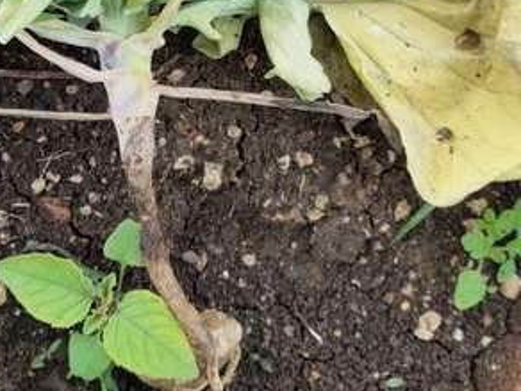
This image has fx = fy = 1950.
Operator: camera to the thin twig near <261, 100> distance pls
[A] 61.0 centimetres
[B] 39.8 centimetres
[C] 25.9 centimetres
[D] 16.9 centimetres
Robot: A
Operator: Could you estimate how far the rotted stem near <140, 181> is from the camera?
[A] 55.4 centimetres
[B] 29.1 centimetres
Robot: A
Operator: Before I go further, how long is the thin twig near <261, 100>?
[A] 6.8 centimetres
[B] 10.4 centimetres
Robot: A
